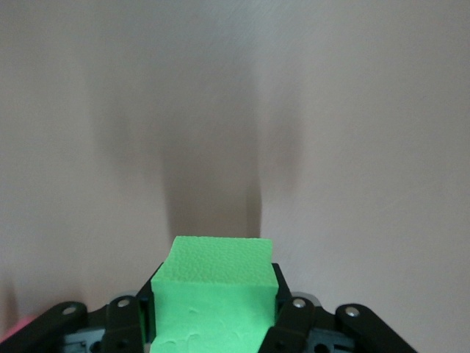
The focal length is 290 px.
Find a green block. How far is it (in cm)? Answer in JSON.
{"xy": [214, 287], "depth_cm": 12.7}
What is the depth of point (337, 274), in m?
0.21
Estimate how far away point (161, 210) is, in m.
0.21
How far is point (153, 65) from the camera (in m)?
0.19
